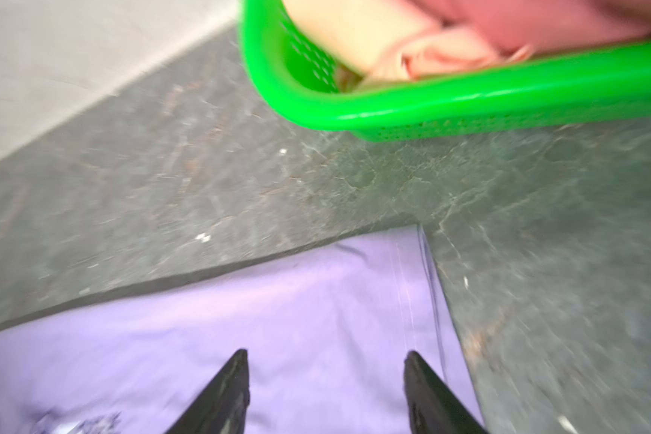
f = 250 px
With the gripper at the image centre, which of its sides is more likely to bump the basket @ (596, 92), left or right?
right

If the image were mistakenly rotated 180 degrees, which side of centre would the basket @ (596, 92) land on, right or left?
left

